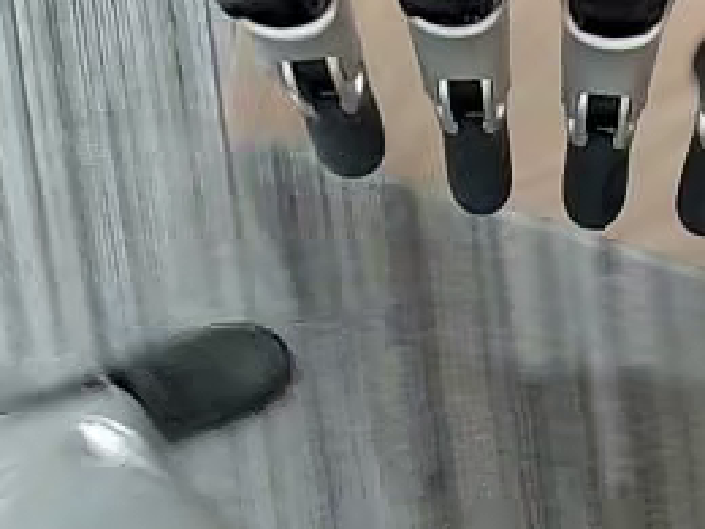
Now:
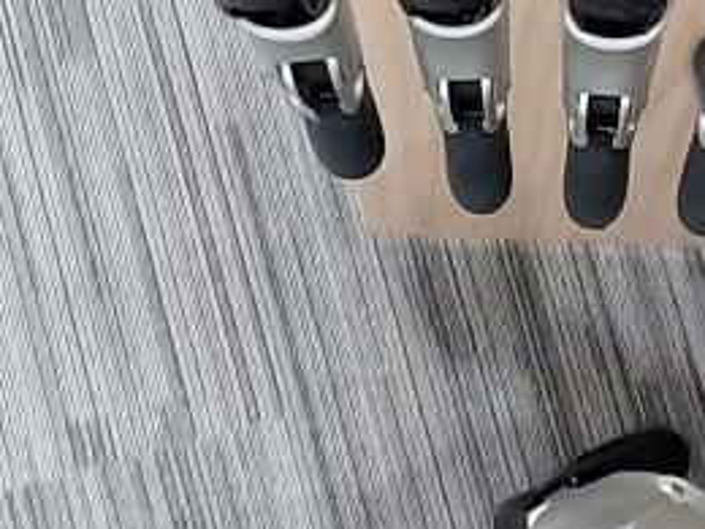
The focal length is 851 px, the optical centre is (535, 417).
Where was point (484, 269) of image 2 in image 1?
hidden
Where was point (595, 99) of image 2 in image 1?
on the gripper
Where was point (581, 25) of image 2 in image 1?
on the gripper
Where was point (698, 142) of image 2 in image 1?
on the gripper
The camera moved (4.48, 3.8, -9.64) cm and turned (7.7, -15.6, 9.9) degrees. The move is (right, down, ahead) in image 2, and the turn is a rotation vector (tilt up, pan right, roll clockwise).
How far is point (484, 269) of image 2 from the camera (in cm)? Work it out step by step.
Same point in image 1: hidden, so can't triangulate
Depth ~ 75.4 cm
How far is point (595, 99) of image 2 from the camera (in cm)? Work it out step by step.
Same point in image 1: it moves with the camera, so can't triangulate
Depth ~ 16.2 cm
